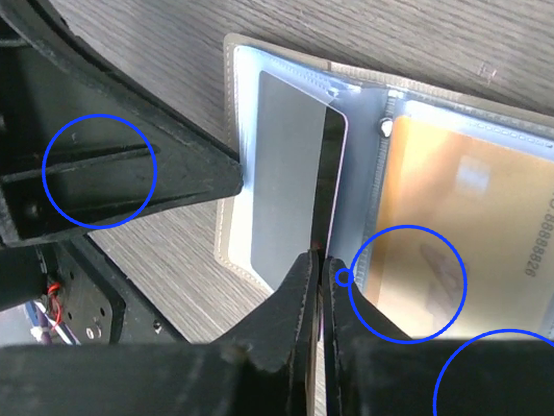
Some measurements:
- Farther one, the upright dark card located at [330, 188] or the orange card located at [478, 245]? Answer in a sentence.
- The upright dark card is farther.
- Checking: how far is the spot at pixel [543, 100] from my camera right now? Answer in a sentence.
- I'd estimate 11.2 cm.
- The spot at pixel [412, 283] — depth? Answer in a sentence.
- It's about 14.3 cm away.
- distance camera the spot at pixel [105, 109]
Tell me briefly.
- About 15.6 cm from the camera.
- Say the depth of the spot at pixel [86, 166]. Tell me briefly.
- 16.3 cm, roughly.
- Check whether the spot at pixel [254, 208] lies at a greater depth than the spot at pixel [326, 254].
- yep
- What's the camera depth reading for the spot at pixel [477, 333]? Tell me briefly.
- Somewhere near 13.0 cm.
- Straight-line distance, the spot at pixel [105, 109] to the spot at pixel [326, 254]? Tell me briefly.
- Roughly 8.9 cm in a straight line.
